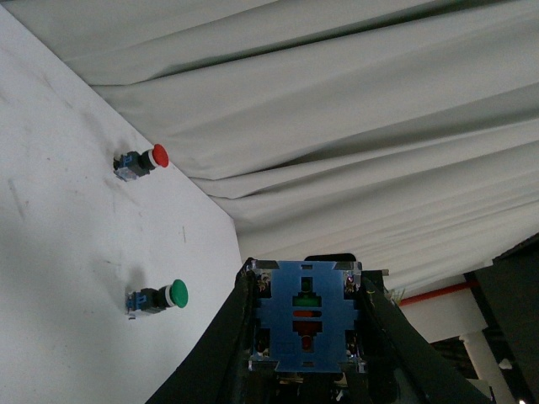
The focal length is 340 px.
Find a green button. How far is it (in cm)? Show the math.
Position in the image: (160, 296)
Edge pixels: (124, 305), (188, 292)
Size in the image = sqrt((188 - 124)^2 + (305 - 292)^2) = 65 px
Actual size: about 8.3 cm
Depth = focal length * actual size / size in the image = 340 * 8.3 / 65 = 43.4 cm
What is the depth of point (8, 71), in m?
0.362
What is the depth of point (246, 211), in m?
0.955
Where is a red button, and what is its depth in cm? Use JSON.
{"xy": [143, 162], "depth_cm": 49.6}
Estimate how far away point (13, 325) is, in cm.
28.8
